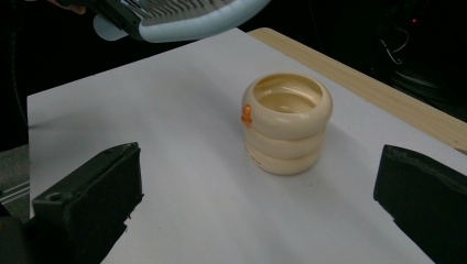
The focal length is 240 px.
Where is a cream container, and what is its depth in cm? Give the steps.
Location: (288, 100)
Edges: (286, 73), (286, 174)
Size in pixels = 174 - 73 = 101 px
Actual size: about 12.6 cm
Distance = focal length * actual size / size in pixels = 240 * 12.6 / 101 = 29.9 cm
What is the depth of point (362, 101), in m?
0.40
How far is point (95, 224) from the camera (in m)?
0.06
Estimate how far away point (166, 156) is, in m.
0.34
